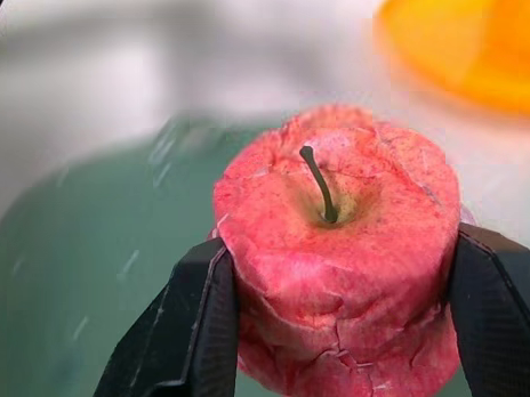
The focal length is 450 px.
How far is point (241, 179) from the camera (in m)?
0.104
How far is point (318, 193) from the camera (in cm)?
10.1
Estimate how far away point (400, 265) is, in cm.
8.0
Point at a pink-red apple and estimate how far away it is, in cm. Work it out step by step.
Pixel: (348, 335)
Endpoints: (234, 261), (450, 261)
Size in the image = 450 - 234 = 216 px
Physical size ≈ 4.1 cm
Depth = focal length · physical size / size in the image = 450 · 4.1 / 216 = 8.5 cm
